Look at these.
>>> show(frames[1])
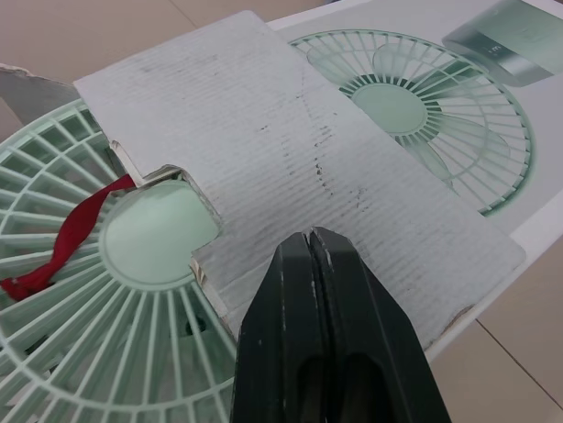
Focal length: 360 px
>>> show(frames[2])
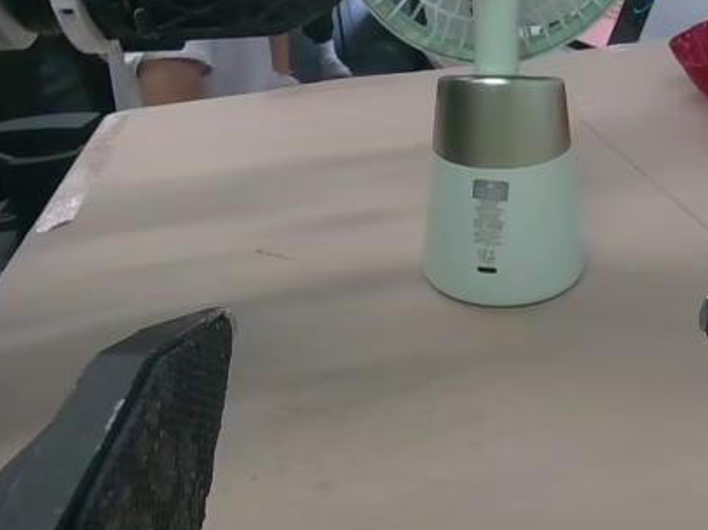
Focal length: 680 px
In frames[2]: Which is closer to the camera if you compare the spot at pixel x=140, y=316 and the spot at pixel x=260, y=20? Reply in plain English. The spot at pixel x=260, y=20 sits closer.
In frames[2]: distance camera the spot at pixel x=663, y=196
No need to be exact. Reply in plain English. Estimated at 40cm.
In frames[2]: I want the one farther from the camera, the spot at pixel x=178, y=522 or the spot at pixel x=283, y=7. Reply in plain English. That would be the spot at pixel x=283, y=7.
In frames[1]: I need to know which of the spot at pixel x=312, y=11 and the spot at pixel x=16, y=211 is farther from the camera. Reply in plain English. The spot at pixel x=312, y=11, by depth.
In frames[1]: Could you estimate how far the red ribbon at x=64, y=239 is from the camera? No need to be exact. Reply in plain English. The red ribbon at x=64, y=239 sits about 11cm away.
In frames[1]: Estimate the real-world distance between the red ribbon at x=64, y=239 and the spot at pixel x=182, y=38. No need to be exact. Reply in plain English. 9cm
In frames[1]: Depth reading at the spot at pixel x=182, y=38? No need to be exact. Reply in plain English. Somewhere near 15cm.
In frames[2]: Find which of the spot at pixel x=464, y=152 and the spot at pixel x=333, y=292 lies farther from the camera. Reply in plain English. The spot at pixel x=333, y=292 is the farther one.
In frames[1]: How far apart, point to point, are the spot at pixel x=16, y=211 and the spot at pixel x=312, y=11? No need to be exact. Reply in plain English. roughly 15cm
